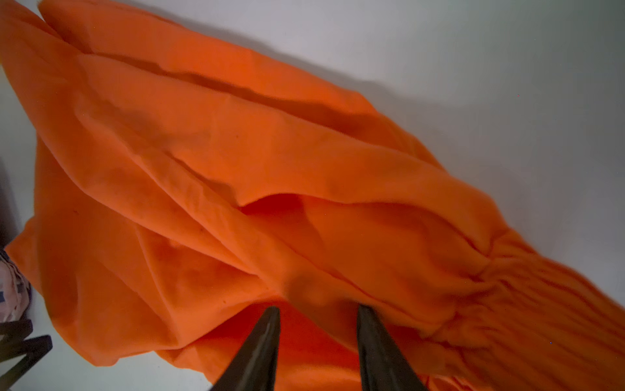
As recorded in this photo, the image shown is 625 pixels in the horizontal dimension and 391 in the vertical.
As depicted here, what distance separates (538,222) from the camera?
0.395 feet

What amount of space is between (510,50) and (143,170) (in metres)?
0.241

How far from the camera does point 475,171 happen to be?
128mm

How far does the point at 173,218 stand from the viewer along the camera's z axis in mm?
147

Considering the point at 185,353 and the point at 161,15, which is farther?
the point at 161,15

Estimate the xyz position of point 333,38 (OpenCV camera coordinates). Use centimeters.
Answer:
(1.4, -9.6, 14.5)

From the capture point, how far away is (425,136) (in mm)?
134

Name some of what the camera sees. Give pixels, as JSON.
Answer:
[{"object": "gathered elastic waistband", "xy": [540, 304]}]

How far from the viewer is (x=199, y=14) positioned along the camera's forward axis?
17.5 cm

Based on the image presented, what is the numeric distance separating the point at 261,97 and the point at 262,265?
3.95 inches

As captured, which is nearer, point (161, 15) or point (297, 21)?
point (297, 21)

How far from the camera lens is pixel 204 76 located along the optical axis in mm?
162

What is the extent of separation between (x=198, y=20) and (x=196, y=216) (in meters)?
0.151

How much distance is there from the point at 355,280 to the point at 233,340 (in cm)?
10.5

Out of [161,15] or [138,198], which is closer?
[138,198]

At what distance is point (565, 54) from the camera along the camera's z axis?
0.111 meters

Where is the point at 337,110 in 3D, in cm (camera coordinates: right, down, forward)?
(1.5, -4.7, 13.4)

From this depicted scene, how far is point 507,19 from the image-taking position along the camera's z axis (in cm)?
11.7
